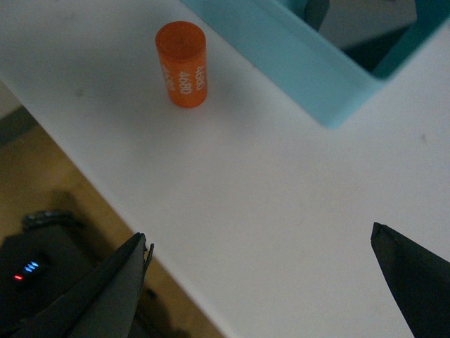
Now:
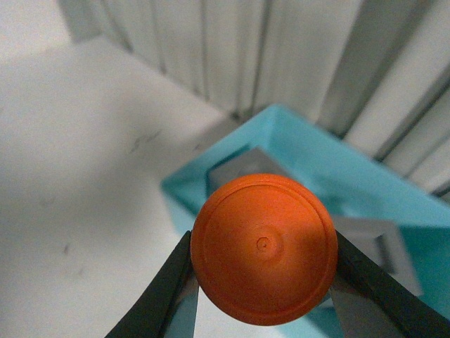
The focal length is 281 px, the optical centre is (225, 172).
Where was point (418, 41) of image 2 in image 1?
out of view
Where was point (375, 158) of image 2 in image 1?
out of view
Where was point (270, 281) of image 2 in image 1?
moved
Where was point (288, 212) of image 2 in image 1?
moved
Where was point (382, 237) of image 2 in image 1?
out of view
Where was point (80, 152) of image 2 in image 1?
out of view
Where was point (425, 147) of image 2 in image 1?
out of view
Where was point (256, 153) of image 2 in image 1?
out of view
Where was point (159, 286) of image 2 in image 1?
on the gripper
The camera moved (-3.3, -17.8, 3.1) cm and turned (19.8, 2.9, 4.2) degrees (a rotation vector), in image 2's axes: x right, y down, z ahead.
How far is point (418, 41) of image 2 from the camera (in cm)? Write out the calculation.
Match in image 1: out of view, so can't triangulate
Estimated depth ≈ 27.3 cm
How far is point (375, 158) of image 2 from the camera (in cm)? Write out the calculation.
Match in image 1: out of view, so can't triangulate
Estimated depth ≈ 40.4 cm
